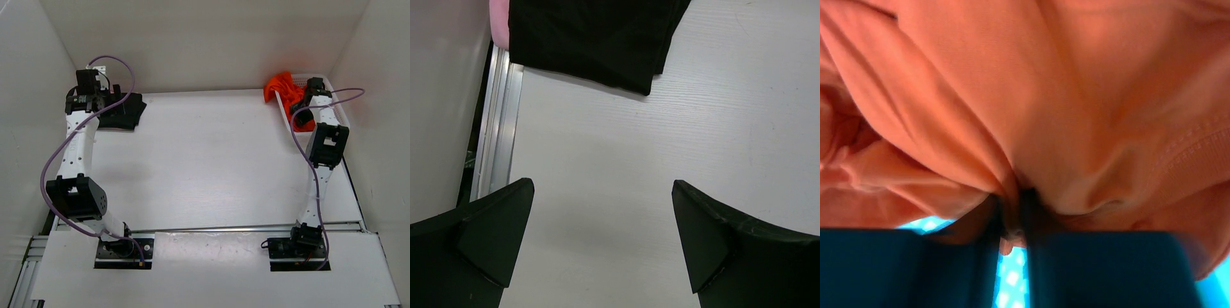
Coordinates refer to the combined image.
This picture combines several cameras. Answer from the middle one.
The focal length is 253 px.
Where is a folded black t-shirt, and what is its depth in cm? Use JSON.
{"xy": [593, 38], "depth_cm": 35.0}
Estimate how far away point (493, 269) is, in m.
0.102
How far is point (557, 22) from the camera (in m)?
0.353
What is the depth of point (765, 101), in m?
0.375
